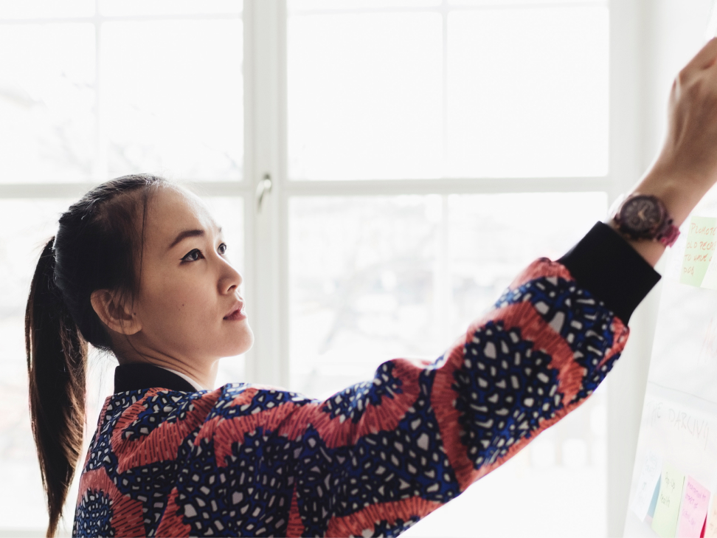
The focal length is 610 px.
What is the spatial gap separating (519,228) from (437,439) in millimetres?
1083

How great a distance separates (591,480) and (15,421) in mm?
1527

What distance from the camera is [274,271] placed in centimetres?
157

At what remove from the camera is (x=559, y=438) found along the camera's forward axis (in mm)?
1533

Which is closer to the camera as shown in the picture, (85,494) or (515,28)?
(85,494)

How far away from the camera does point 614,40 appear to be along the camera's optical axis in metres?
1.44

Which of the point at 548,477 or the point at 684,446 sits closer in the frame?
the point at 684,446

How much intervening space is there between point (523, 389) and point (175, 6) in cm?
150

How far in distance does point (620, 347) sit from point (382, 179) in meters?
1.08

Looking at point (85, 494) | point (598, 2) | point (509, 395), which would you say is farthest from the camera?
point (598, 2)

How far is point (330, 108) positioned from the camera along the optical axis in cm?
158

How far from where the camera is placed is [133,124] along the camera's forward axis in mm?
1636

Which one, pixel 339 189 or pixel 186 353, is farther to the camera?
pixel 339 189

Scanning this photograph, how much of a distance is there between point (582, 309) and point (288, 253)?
115 cm

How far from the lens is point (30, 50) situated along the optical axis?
169 centimetres

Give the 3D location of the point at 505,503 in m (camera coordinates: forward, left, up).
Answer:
(1.55, -0.37, -0.60)

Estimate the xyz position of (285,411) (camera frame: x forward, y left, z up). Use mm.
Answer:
(613, 72, -141)

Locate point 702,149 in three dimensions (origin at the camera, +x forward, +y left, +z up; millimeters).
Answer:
(526, -302, 105)

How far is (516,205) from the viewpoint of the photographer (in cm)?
151

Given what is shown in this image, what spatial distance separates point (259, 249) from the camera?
5.13 feet

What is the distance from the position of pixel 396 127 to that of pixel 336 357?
61 cm

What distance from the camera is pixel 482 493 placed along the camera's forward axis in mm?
1556

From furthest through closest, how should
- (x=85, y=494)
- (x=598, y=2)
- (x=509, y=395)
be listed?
(x=598, y=2) → (x=85, y=494) → (x=509, y=395)
